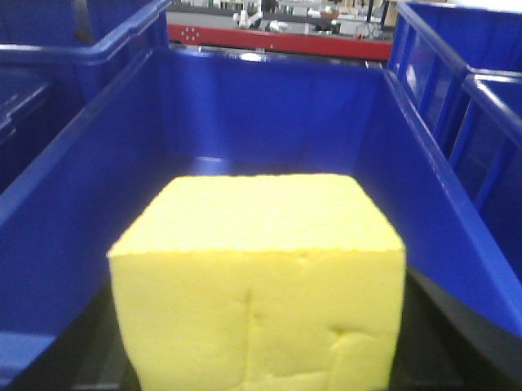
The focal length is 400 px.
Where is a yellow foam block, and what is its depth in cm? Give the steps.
Location: (256, 283)
Endpoints: (112, 282), (403, 282)
Size in pixels = 403 - 112 = 291 px
Physical size ≈ 5.4 cm
Depth = focal length × physical size / size in pixels = 400 × 5.4 / 291 = 7.4 cm
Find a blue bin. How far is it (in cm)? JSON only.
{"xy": [183, 112], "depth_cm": 61.2}
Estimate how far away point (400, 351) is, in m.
0.084
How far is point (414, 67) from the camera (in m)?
0.814
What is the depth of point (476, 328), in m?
0.076
